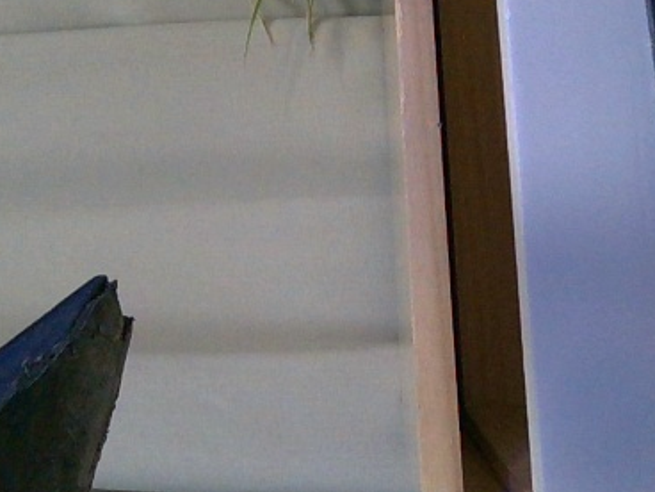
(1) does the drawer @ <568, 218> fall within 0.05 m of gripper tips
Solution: yep
